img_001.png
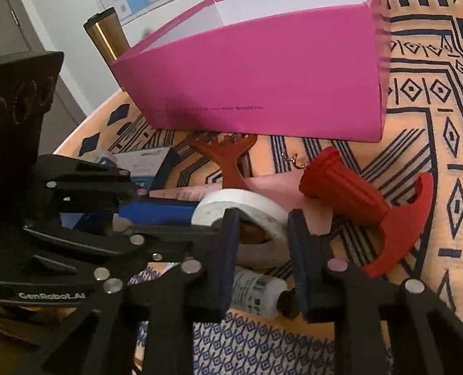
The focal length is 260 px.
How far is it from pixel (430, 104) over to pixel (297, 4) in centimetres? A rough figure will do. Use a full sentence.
The actual distance between pixel (430, 104) and pixel (297, 4) is close to 25 centimetres.
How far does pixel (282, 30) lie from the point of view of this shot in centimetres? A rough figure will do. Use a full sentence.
From the lens, pixel (282, 30) is about 14 centimetres away.
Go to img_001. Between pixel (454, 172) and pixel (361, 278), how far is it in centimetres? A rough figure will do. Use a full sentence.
As the crow flies, pixel (361, 278) to pixel (454, 172) is 13 centimetres.
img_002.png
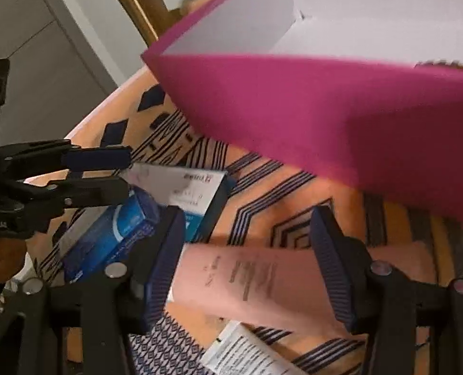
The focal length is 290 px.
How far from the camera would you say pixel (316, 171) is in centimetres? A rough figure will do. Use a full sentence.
Pixel (316, 171) has a depth from the camera of 20 centimetres.
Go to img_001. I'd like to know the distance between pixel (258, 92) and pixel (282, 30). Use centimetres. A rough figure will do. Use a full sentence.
The estimated distance from pixel (282, 30) to pixel (258, 92) is 6 centimetres.
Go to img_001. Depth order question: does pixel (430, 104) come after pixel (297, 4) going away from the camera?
No.
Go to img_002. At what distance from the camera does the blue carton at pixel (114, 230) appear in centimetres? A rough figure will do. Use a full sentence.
The camera depth at the blue carton at pixel (114, 230) is 20 centimetres.
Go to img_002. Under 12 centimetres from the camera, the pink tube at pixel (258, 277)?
No.
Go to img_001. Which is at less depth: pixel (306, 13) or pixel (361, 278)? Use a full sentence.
Of pixel (306, 13) and pixel (361, 278), nearest the camera position is pixel (361, 278).
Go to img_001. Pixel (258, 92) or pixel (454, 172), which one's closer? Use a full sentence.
Between pixel (454, 172) and pixel (258, 92), the one that comes first in depth is pixel (454, 172).
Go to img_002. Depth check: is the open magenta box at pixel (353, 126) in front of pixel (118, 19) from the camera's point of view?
Yes.
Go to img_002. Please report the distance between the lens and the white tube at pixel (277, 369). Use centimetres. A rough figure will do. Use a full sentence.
The z-distance from the camera to the white tube at pixel (277, 369) is 13 centimetres.
